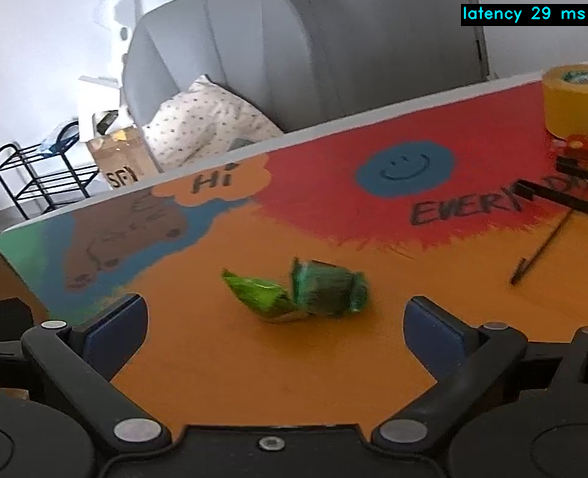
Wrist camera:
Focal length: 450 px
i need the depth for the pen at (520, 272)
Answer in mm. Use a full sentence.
In camera coordinates, the pen at (520, 272) has a depth of 277 millimetres.

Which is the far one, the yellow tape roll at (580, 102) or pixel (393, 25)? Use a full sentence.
Between the yellow tape roll at (580, 102) and pixel (393, 25), the one lying at greater depth is pixel (393, 25).

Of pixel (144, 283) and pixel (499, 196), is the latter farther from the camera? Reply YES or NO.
NO

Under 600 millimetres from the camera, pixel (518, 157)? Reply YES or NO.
YES

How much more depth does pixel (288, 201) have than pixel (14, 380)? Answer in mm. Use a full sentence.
The depth of pixel (288, 201) exceeds that of pixel (14, 380) by 361 millimetres.

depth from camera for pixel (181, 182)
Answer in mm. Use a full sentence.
By my estimate, pixel (181, 182) is 539 millimetres from the camera.

